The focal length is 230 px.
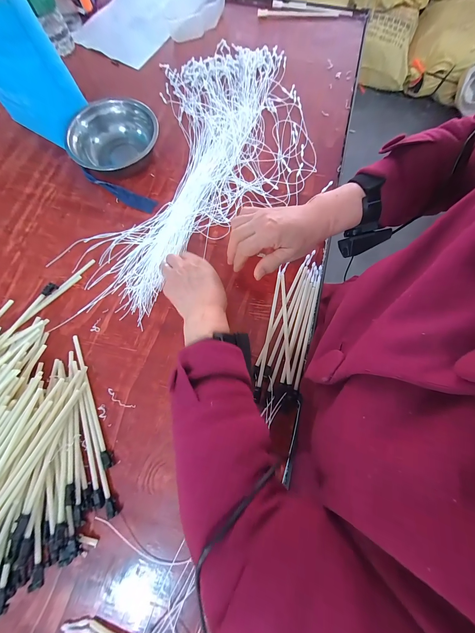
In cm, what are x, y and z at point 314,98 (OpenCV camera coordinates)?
(16.2, -46.1, 49.5)

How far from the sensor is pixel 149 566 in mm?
295

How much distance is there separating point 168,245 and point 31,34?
33.8 centimetres

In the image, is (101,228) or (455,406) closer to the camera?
(455,406)

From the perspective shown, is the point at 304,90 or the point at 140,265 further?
the point at 304,90

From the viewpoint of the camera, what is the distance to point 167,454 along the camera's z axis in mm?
324

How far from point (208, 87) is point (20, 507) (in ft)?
2.52

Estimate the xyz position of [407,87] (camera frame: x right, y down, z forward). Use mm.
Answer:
(970, -1309, 1337)

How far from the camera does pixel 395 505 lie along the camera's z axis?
0.395ft

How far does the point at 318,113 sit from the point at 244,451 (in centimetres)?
62.7

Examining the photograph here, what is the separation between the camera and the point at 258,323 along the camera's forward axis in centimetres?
37.5

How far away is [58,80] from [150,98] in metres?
0.19

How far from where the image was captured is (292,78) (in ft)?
1.65

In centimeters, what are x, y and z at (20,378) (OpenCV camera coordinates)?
(-29.6, 8.5, 32.0)

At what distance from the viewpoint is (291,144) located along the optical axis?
1.537 feet

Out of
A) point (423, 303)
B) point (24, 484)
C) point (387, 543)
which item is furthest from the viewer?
point (24, 484)

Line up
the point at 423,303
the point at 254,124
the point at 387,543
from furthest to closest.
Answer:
1. the point at 254,124
2. the point at 423,303
3. the point at 387,543

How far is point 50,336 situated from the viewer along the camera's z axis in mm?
370

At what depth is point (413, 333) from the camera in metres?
0.15

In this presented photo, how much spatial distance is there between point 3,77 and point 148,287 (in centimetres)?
39.1

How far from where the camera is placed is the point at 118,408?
34.4 centimetres

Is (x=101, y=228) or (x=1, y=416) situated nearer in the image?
(x=1, y=416)

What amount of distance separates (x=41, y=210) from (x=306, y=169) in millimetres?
497
